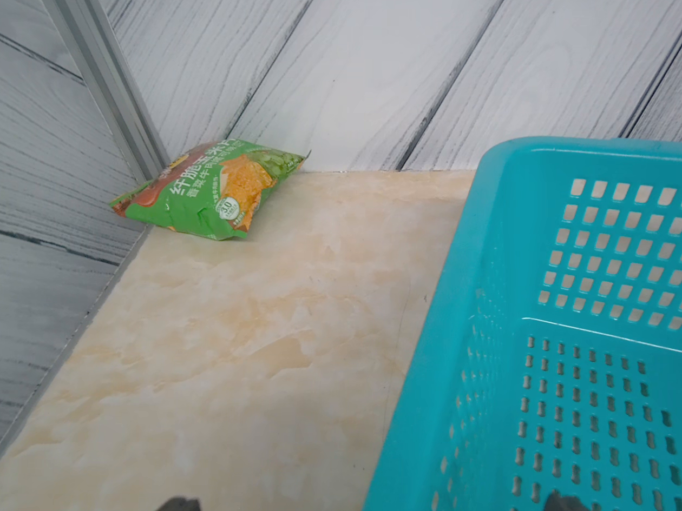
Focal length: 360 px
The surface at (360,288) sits 276 mm from the camera.
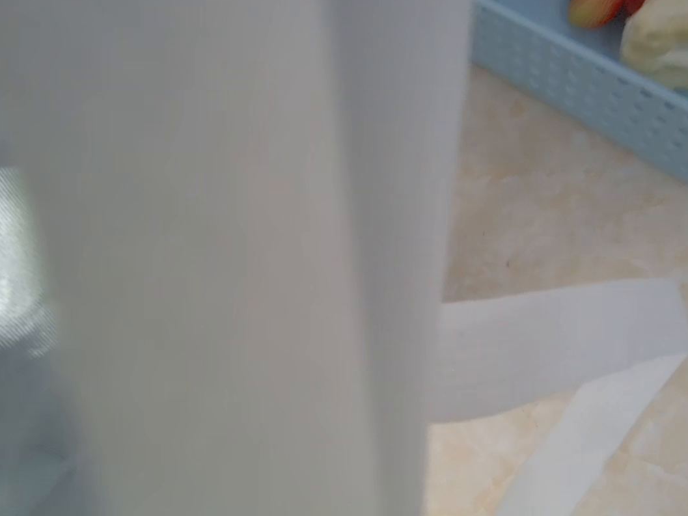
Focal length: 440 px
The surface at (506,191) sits 333 mm from the camera.
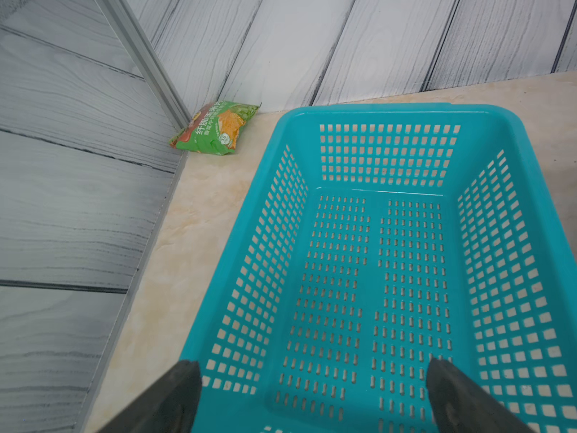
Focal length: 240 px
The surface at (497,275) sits 199 mm from the camera.
